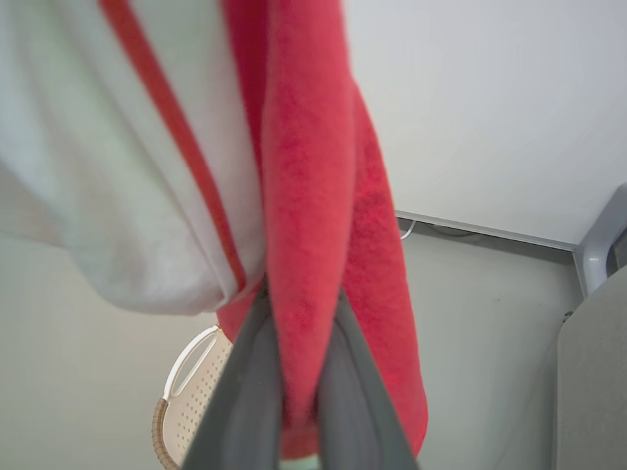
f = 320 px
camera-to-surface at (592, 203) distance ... 58 cm
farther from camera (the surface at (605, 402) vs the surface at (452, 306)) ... the surface at (452, 306)
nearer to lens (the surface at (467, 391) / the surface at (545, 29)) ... the surface at (545, 29)
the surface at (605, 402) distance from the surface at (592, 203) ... 40 cm
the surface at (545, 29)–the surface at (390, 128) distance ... 27 cm
